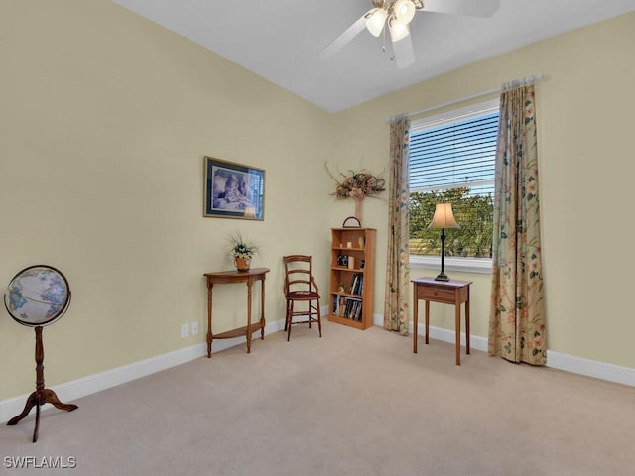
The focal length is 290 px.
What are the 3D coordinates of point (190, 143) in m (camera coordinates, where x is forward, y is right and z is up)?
(2.73, -1.21, 0.91)

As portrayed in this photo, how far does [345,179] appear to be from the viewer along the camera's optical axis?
4129 millimetres

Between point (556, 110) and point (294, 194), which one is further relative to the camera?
point (294, 194)

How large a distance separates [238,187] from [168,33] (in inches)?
58.6

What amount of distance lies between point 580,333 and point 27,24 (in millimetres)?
4812

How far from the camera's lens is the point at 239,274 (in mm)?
2814

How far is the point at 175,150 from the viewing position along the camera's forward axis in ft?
8.59

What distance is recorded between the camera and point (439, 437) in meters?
1.67

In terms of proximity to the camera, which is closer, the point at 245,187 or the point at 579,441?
the point at 579,441

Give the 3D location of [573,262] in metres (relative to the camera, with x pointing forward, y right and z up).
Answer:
(2.52, 2.26, -0.21)

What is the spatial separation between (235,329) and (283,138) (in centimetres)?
236

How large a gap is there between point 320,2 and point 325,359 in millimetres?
3069

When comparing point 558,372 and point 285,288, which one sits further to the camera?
point 285,288

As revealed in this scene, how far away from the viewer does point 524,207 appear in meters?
2.69

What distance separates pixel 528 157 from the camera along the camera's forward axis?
8.84 ft

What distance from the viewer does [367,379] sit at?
2365mm

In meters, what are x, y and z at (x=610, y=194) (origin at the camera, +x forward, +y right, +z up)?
(2.37, 2.44, 0.36)

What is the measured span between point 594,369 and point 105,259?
13.4 ft

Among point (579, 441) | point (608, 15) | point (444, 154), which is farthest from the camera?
point (444, 154)

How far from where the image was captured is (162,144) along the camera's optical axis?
8.32 feet

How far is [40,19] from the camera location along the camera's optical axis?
195 centimetres

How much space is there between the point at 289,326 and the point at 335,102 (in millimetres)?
3093

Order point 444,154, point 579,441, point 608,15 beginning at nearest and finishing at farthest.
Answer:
point 579,441 < point 608,15 < point 444,154
